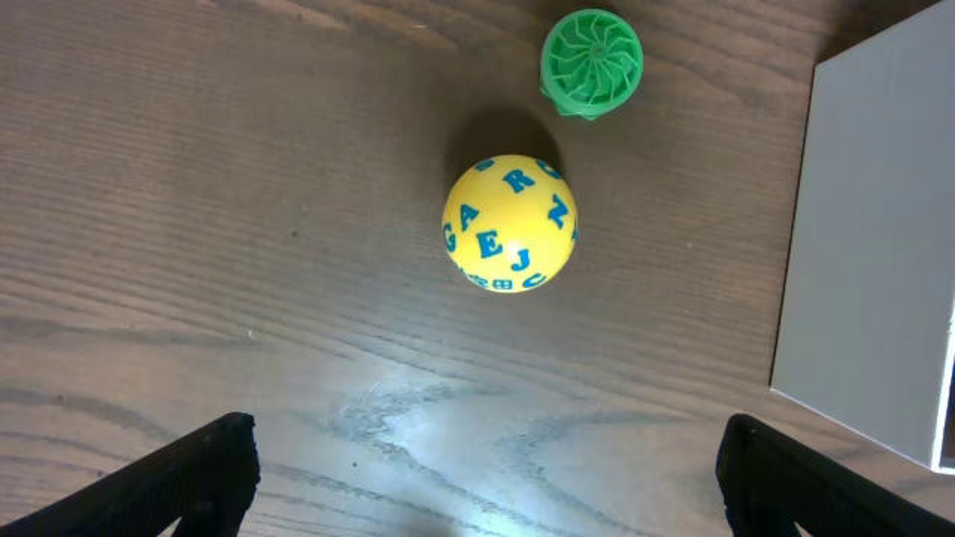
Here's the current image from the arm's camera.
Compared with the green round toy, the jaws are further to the left in the image.
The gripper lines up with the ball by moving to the right.
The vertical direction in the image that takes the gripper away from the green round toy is down.
